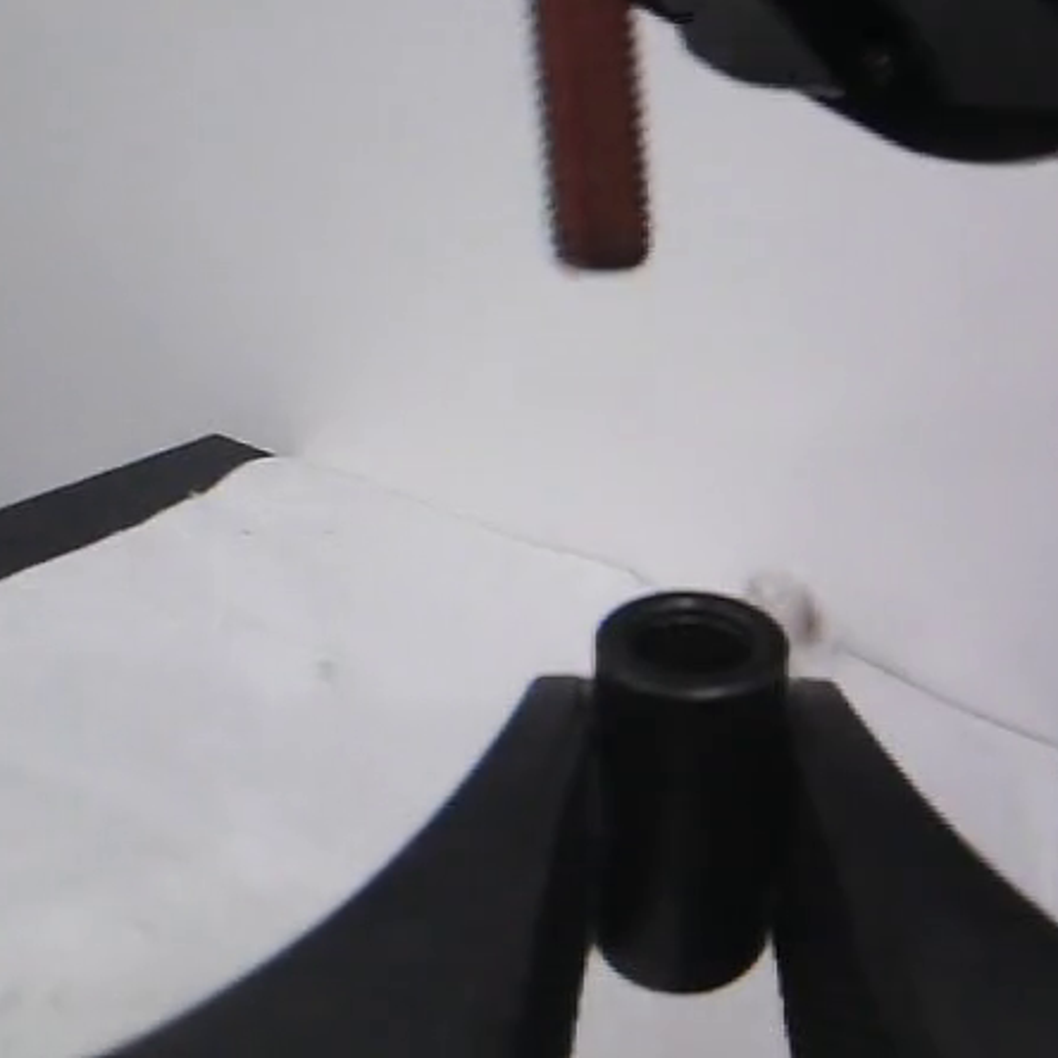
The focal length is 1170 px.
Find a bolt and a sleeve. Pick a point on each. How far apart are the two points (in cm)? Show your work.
Bolt: pixel (587, 115), depth: about 9.8 cm
Sleeve: pixel (694, 830), depth: about 10.2 cm
Offset across the image: about 6.2 cm
Depth offset = 10.2 - 9.8 = 0.4 cm
Total distance = sqrt(offset across the image^2 + depth offset^2) = sqrt(6.2^2 + 0.4^2) = 6.2 cm
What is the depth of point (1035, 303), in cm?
65.5
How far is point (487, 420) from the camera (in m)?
0.811
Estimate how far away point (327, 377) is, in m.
0.846
